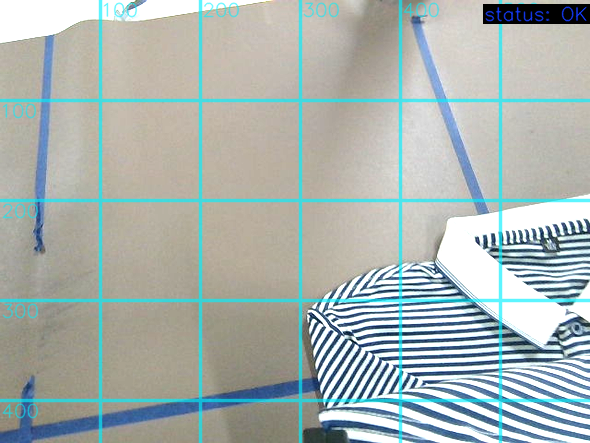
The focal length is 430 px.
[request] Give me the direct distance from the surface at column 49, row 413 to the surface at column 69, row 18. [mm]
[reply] 551 millimetres.
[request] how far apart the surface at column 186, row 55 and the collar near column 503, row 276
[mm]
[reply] 380 millimetres.
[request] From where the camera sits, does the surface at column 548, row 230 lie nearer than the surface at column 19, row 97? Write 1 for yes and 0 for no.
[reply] 1
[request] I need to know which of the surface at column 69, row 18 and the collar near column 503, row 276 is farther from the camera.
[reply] The surface at column 69, row 18.
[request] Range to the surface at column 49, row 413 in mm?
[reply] 334 millimetres.
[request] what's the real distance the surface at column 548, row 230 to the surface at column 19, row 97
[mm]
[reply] 531 millimetres.
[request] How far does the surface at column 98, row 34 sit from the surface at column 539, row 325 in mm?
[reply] 517 millimetres.
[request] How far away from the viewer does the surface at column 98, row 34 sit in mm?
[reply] 469 millimetres.
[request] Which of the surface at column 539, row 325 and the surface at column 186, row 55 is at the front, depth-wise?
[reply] The surface at column 539, row 325.
